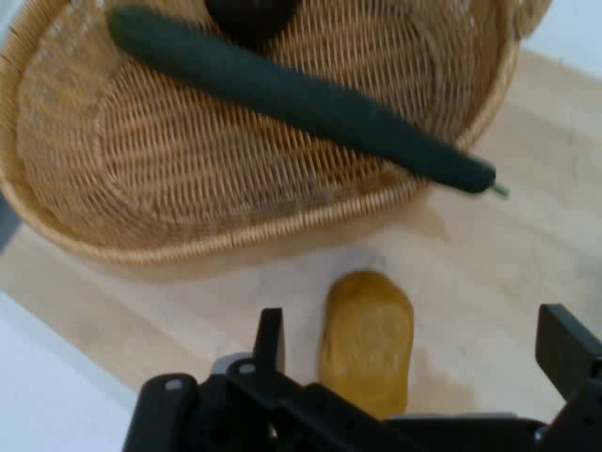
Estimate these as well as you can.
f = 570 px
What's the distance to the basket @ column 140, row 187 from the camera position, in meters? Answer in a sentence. From the lens, the basket @ column 140, row 187 is about 0.436 m away.
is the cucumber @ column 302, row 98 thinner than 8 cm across yes
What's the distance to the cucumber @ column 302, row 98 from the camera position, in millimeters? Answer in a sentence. Measured from the camera, the cucumber @ column 302, row 98 is 353 mm away.
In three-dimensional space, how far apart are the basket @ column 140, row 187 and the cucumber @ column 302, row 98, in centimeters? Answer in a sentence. The Euclidean distance from the basket @ column 140, row 187 to the cucumber @ column 302, row 98 measures 15.8 cm.
